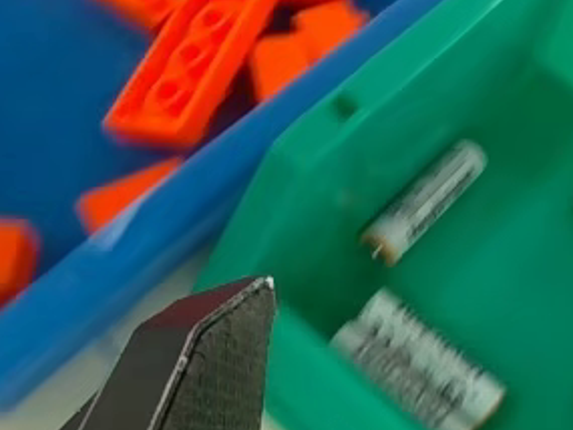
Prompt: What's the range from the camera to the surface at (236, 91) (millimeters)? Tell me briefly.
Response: Around 270 millimetres.

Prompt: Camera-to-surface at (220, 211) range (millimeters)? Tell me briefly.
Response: Its depth is about 199 millimetres.

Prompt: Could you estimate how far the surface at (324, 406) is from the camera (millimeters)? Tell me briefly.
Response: I'd estimate 188 millimetres.

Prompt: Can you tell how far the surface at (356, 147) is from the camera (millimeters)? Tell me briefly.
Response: I'd say 197 millimetres.

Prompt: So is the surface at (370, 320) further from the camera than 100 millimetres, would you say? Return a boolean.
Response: True

